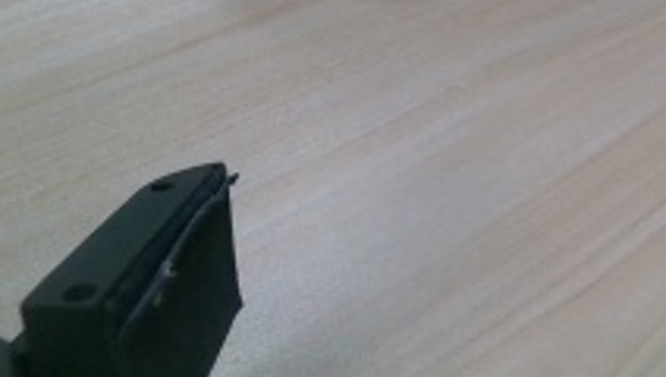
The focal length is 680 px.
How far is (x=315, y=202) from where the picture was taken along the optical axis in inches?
6.58

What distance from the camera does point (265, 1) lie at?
19.6 centimetres

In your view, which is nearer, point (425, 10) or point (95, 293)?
point (95, 293)

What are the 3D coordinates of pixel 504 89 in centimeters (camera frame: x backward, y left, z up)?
(-19.5, -5.0, 2.9)

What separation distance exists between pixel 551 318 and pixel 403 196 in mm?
47

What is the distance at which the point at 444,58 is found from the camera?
0.645ft

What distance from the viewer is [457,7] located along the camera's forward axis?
0.681ft

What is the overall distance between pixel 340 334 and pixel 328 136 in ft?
0.170

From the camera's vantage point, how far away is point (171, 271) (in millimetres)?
79

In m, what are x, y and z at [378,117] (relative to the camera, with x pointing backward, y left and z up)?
(-0.182, -0.013, 0.019)

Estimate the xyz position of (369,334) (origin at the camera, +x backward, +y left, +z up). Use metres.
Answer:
(-0.153, -0.008, -0.032)

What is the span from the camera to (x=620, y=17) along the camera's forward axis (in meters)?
0.220

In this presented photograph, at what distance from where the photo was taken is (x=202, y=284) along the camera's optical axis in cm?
8.9

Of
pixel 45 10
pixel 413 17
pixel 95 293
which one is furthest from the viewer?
pixel 413 17

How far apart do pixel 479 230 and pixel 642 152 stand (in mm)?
62

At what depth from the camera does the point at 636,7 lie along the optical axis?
22.3 centimetres

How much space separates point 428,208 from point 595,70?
0.260 feet

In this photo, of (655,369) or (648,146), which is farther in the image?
(648,146)

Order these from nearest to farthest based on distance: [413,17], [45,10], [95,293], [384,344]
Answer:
[95,293], [384,344], [45,10], [413,17]

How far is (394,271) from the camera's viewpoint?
161mm

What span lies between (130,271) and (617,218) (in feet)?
0.473

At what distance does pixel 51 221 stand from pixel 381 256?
7.3 cm

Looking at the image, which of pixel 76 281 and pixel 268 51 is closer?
pixel 76 281
